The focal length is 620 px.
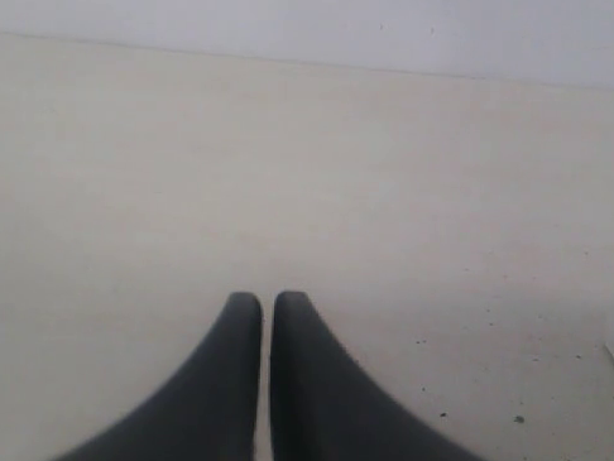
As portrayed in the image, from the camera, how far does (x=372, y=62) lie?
683mm

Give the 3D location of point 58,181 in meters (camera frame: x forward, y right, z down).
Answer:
(0.456, -0.186, -0.037)

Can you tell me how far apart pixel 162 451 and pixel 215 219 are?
38.0cm

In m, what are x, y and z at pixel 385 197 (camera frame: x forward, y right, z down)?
(0.482, 0.061, -0.026)

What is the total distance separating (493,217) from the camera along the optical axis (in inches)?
18.68

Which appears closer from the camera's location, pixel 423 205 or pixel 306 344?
pixel 306 344

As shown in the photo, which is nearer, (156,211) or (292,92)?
(156,211)

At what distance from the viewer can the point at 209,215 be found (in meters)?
0.442

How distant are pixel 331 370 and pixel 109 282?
31.6 cm

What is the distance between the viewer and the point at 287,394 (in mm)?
90

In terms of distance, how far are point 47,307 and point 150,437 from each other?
1.050ft

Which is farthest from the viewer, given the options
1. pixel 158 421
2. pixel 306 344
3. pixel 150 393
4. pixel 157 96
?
pixel 157 96

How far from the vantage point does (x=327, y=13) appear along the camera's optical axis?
2.133 feet

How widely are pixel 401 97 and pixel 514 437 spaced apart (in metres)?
0.392

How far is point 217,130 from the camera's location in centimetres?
54.2

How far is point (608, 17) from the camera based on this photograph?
25.55 inches

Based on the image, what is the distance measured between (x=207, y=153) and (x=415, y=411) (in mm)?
276

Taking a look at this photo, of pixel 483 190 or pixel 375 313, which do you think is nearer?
pixel 375 313

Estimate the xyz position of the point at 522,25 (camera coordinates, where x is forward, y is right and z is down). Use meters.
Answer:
(0.657, 0.225, -0.215)

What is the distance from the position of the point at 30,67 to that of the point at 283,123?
26.8 centimetres

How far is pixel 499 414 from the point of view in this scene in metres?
0.332

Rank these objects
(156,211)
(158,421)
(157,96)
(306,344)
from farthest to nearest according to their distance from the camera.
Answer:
(157,96)
(156,211)
(306,344)
(158,421)

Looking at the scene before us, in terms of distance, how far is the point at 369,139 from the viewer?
0.556 m
